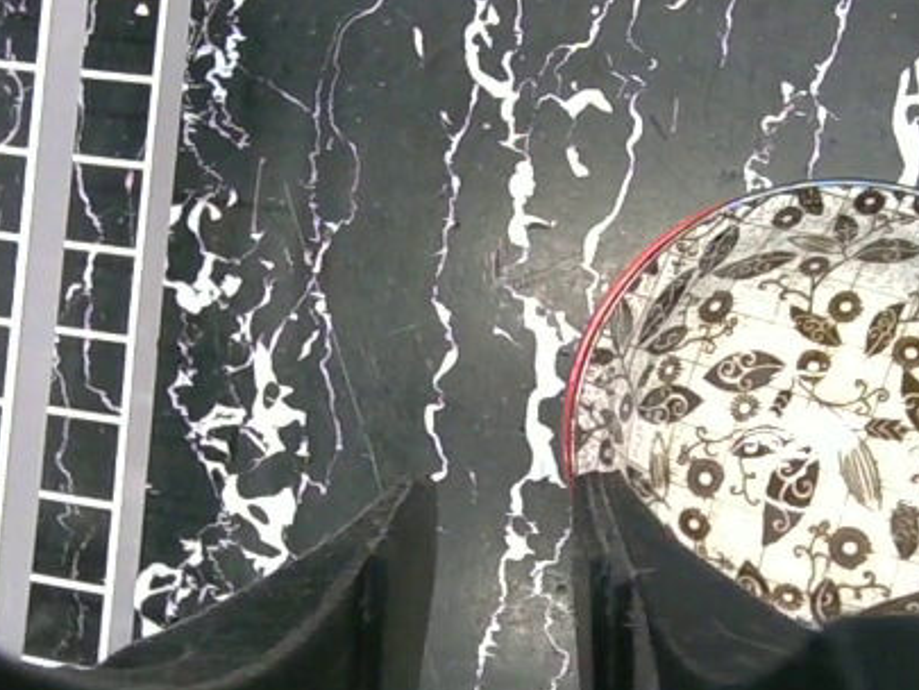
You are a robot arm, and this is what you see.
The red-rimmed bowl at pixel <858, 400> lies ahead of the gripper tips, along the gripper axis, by 7 cm.
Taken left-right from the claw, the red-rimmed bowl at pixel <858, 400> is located 9 cm to the right.
